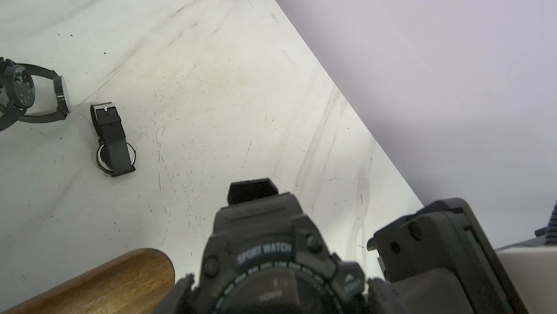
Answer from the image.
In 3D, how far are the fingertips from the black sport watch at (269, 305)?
0.016m
